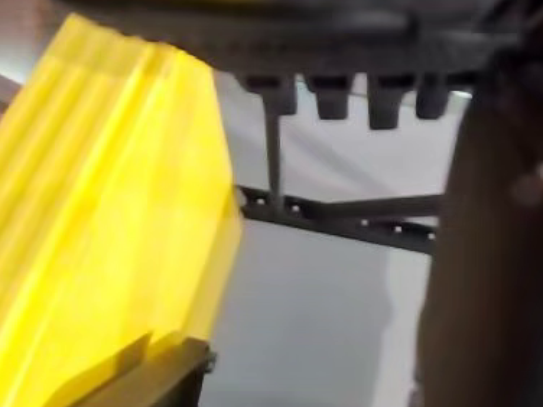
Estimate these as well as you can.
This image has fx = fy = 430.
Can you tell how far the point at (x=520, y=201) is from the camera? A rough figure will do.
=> Depth: 0.06m.
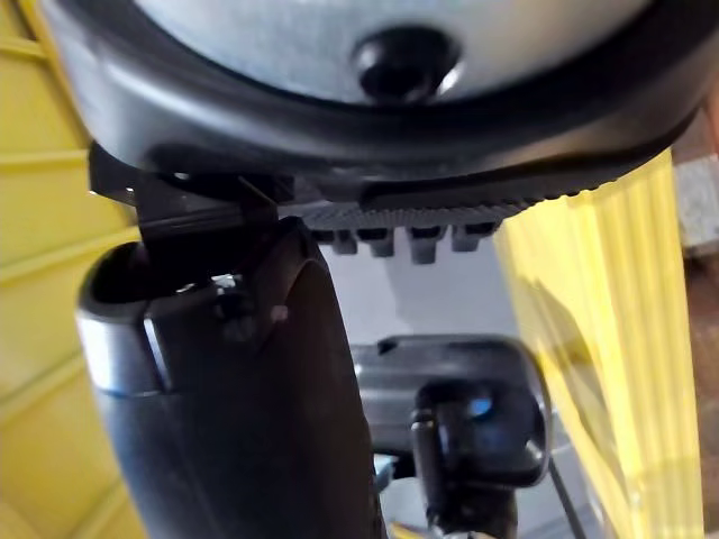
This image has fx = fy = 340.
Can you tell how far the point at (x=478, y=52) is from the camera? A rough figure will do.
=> Depth: 0.04m.
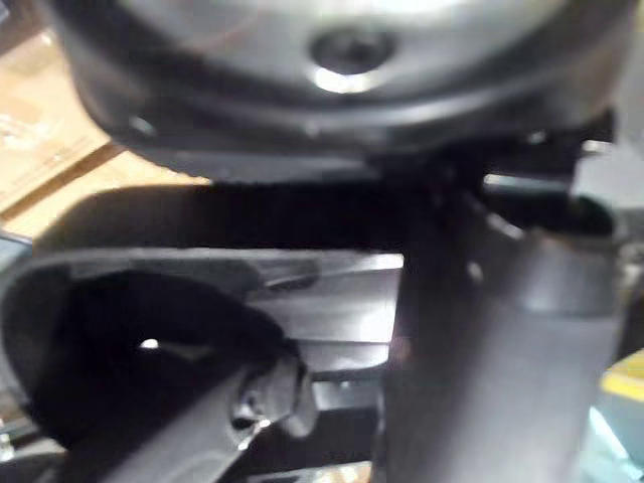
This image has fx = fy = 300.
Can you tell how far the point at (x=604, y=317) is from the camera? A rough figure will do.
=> Depth: 0.04m.
